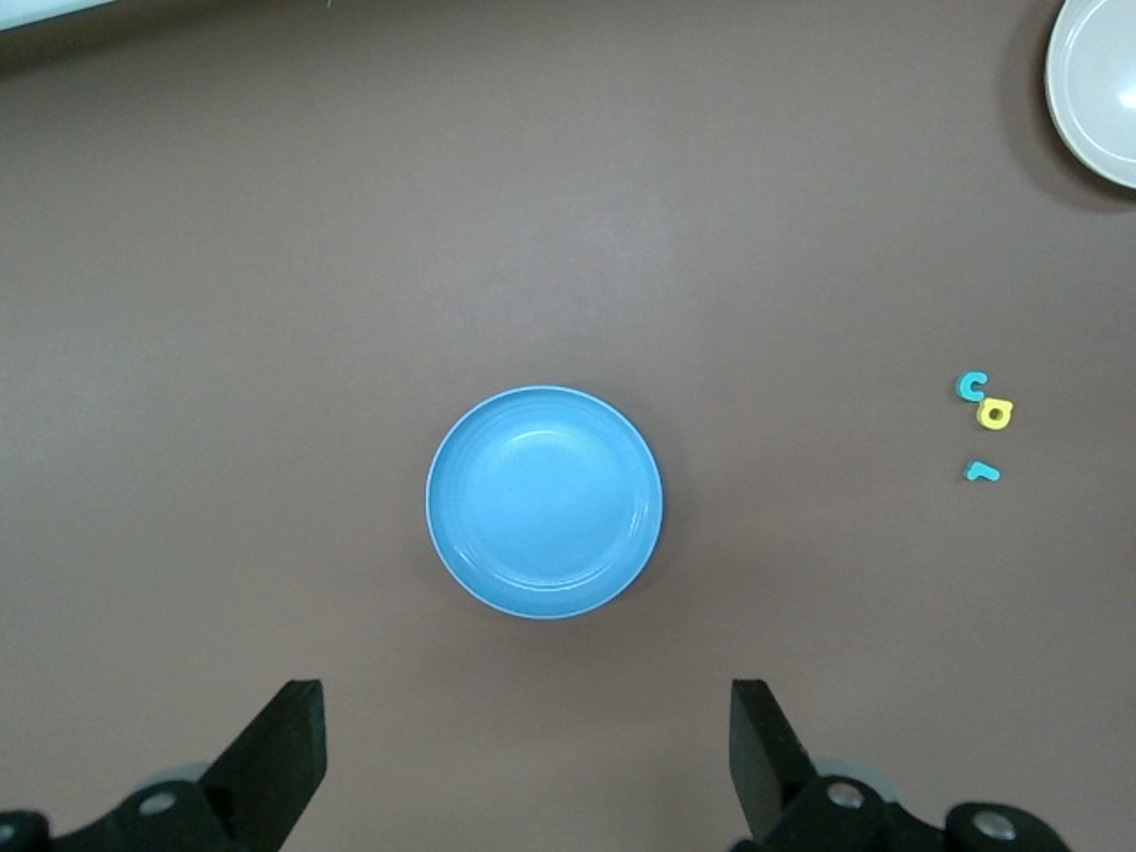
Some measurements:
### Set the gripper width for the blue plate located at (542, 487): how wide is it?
About 0.196 m

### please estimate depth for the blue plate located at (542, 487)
About 0.590 m

